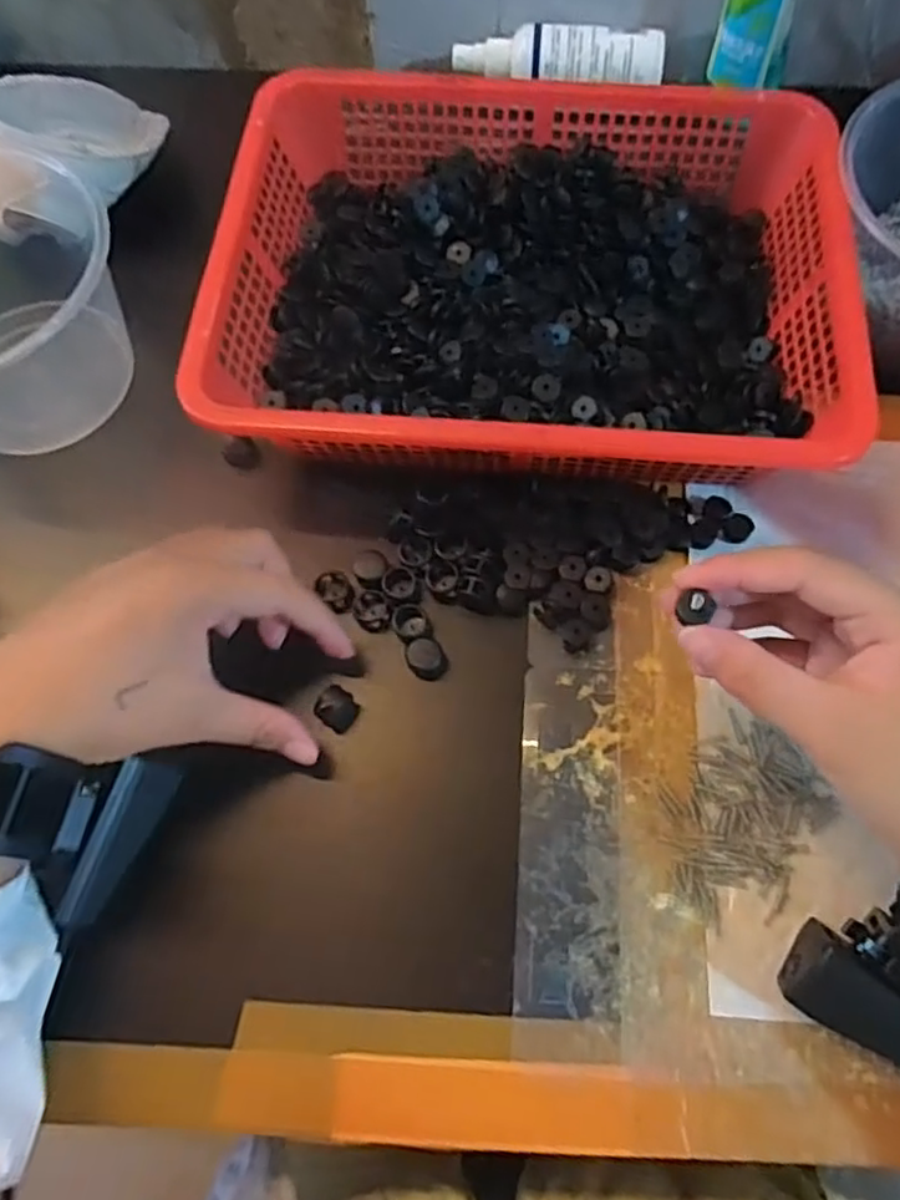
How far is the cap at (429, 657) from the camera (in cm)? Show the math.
Endpoints: (404, 659), (448, 659)
Real size ≈ 2.0 cm
Size in the image = 448 - 404 = 44 px
Focal length ≈ 780 px
Distance = focal length · real size / size in the image = 780 · 2.0 / 44 = 35.5 cm
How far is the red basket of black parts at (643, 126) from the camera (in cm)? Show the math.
Endpoints: (189, 316), (873, 355)
Real size ≈ 35.1 cm
Size in the image = √((873 - 189)² + (355 - 316)²) = 685 px
Distance = focal length · real size / size in the image = 780 · 35.1 / 685 = 40.0 cm
